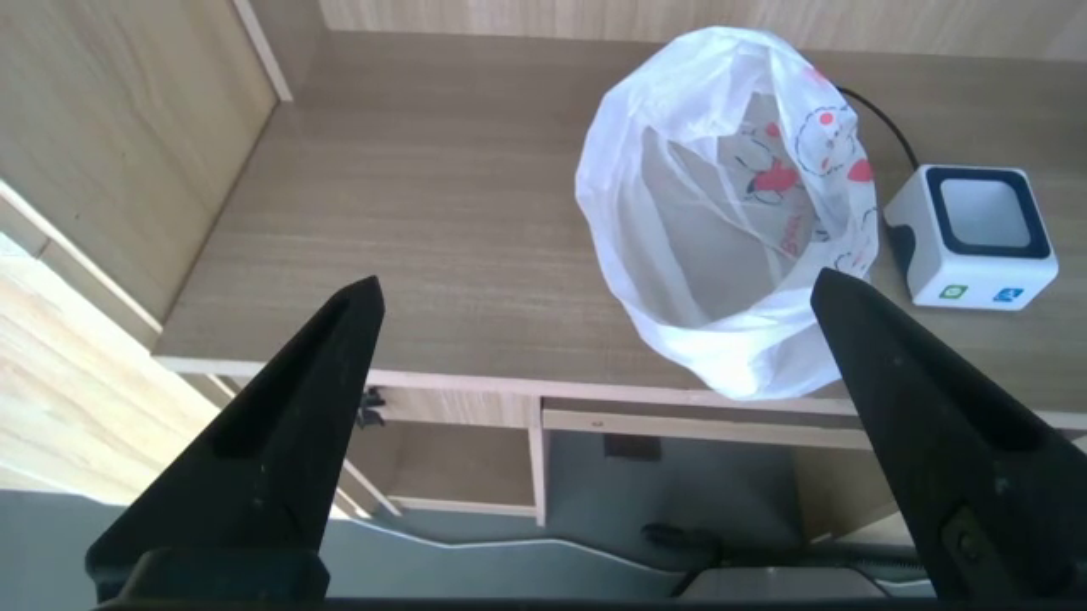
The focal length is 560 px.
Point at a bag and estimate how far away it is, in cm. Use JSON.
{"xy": [726, 192], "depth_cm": 54.7}
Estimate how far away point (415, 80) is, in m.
0.638
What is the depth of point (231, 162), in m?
0.539
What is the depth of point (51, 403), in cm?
57.5
